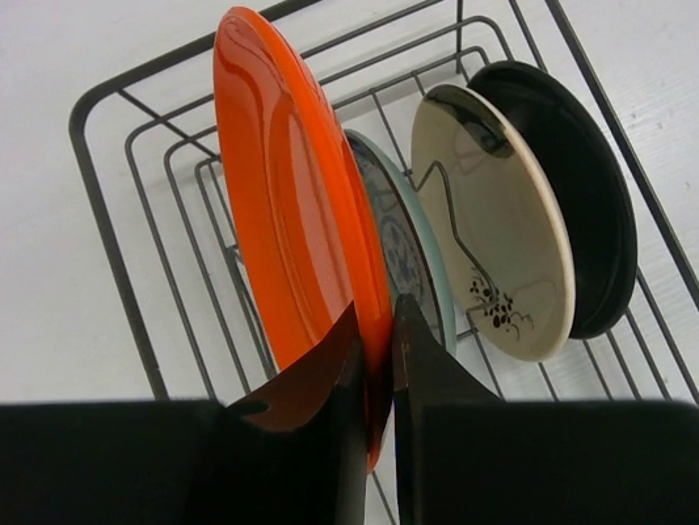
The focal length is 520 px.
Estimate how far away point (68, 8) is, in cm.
39.6
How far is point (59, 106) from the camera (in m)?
0.39
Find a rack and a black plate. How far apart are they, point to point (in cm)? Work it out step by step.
Rack: pixel (455, 26), depth ≈ 32.1 cm
Black plate: pixel (568, 145), depth ≈ 22.3 cm
Offset across the image ≈ 9.9 cm
Depth offset = 32.1 - 22.3 = 9.8 cm
Total distance = √(offset across the image² + depth offset²) = √(9.9² + 9.8²) = 13.9 cm
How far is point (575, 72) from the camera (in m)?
0.36
